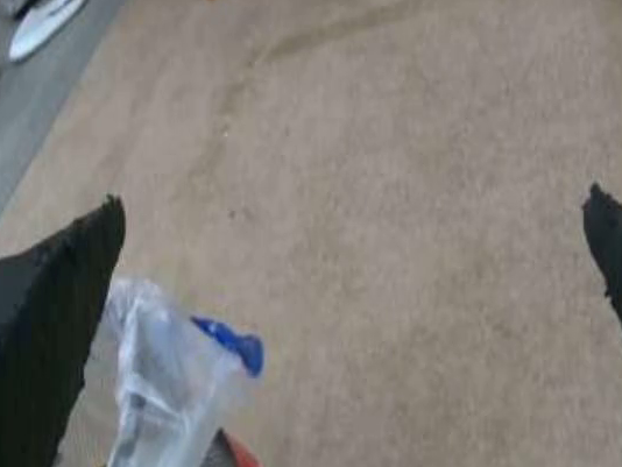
Q1. Estimate the real-world distance between the point at (267,71) and the point at (202,131).
A1. 13.9 cm

Q2. If you measured straight from the point at (0,11) to the point at (394,445) with a ruler, what would you get?
A2. 186.5 cm

Q3. Please identify which of the point at (6,144) and the point at (46,216) is nearest the camera.
A3. the point at (46,216)

Q4. Identify whichever of the point at (0,11) and the point at (267,71) lies farther from the camera.
A4. the point at (0,11)

Q5. How far into the scene is the point at (394,445), counting from the camera?
A5. 54.4 cm

